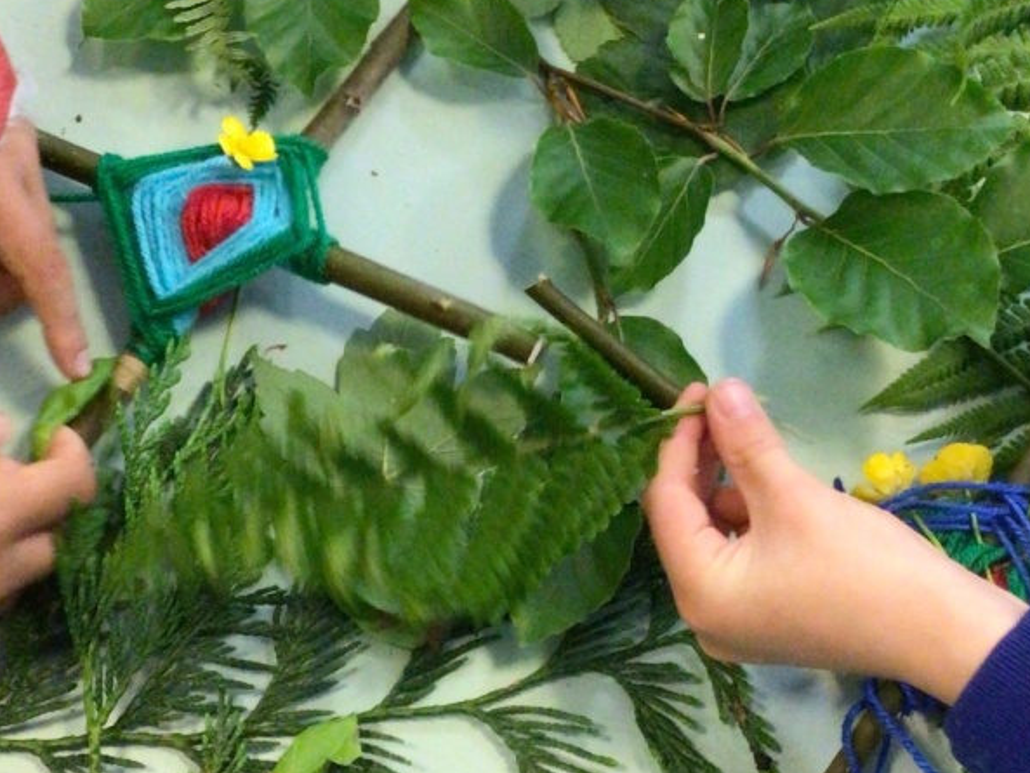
I'm about to grab the serrated leaf at pixel (893, 120). How wide is it? A rough figure will do. -> 0.04 m.
Where along the depth axis is the serrated leaf at pixel (893, 120), counting from the camera? A rough figure will do. -> 0.51 m.
wondering how long the serrated leaf at pixel (893, 120) is
A rough figure will do. -> 0.07 m.
